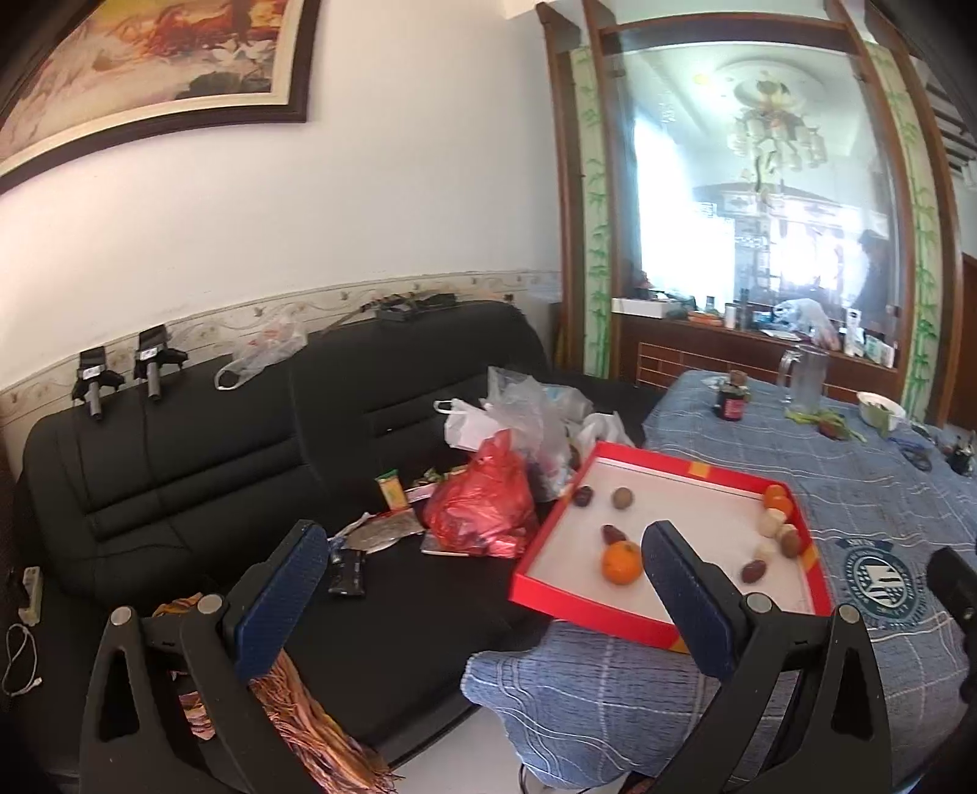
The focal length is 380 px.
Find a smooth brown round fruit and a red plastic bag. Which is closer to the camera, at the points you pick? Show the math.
Smooth brown round fruit: at (622, 497), depth ≈ 34.9 cm
Red plastic bag: at (483, 511), depth ≈ 72.0 cm
Comparison: 34.9 < 72.0
Closer to the camera: smooth brown round fruit
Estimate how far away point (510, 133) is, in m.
1.413
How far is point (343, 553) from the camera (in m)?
0.741
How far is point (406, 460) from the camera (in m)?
1.008
